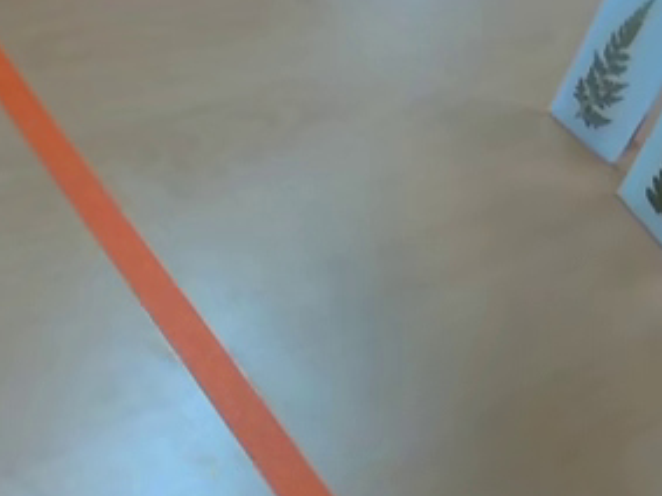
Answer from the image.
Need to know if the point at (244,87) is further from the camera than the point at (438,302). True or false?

True.

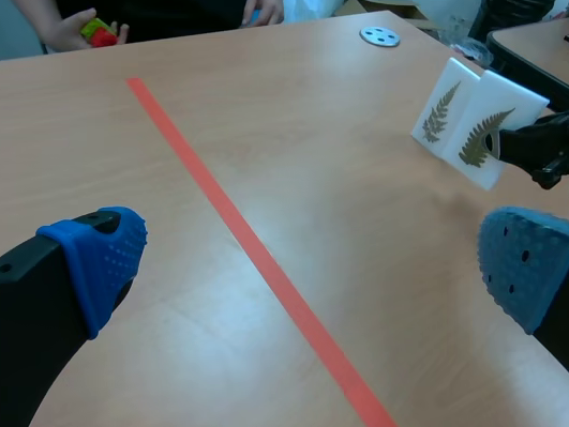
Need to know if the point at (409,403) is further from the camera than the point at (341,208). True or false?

False.

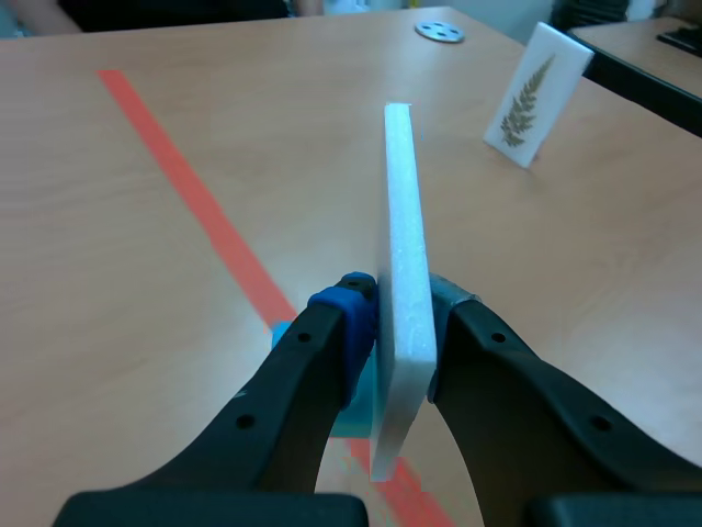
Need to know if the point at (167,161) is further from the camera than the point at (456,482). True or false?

True.

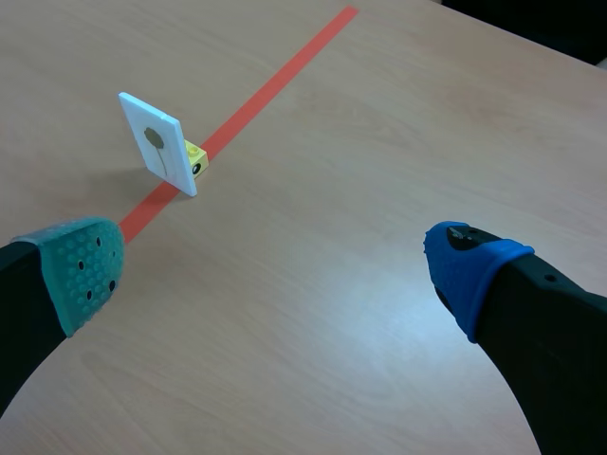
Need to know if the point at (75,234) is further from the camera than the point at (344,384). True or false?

False.

